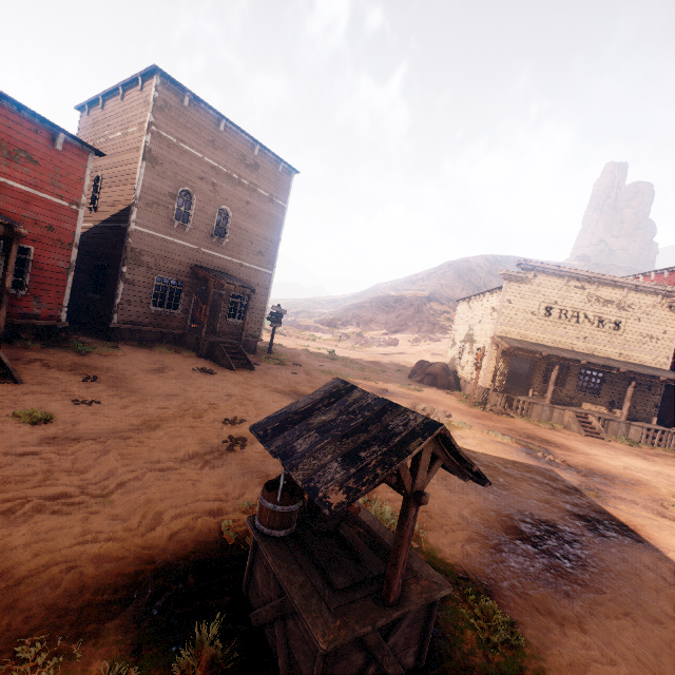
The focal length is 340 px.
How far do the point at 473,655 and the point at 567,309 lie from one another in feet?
69.9

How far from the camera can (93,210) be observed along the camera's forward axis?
15.5 metres

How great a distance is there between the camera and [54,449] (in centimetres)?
536

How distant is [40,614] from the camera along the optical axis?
2910 millimetres

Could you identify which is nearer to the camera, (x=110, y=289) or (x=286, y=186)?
(x=110, y=289)

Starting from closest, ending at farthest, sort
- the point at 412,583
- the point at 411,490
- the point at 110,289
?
the point at 411,490
the point at 412,583
the point at 110,289

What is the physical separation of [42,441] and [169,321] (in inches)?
422

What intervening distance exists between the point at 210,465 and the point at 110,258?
1246cm

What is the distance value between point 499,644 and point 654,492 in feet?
33.5

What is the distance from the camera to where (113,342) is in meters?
13.0

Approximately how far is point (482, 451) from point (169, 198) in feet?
51.3

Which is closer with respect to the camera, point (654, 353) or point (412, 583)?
point (412, 583)

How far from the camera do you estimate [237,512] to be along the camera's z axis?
15.7ft

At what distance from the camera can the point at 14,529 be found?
3660 millimetres

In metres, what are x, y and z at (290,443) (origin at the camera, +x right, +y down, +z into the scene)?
(-0.41, 0.92, 2.91)

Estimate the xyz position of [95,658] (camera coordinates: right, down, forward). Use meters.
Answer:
(-1.92, 2.54, 2.67)

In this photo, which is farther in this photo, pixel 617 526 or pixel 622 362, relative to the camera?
pixel 622 362

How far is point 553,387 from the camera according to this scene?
18.5 metres

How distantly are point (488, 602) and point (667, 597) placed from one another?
3.21m

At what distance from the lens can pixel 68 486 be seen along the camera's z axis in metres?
4.54

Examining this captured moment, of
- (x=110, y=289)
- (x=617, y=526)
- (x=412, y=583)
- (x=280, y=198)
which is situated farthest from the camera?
(x=280, y=198)

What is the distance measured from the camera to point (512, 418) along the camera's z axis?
17578mm

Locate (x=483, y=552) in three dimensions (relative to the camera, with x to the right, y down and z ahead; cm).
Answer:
(225, 330, 519)
